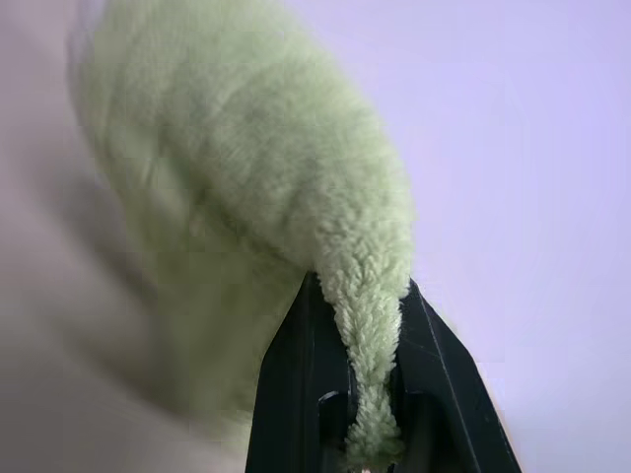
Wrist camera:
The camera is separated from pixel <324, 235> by 7.0 cm.
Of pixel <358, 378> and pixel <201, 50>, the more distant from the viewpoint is pixel <201, 50>.
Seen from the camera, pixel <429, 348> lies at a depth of 6.4 cm.
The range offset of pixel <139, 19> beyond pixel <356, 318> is 3.6 cm.
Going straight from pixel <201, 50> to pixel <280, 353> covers 7.6 cm.
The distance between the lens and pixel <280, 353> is 6.5 cm.
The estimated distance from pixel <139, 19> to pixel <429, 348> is 10.7 cm.
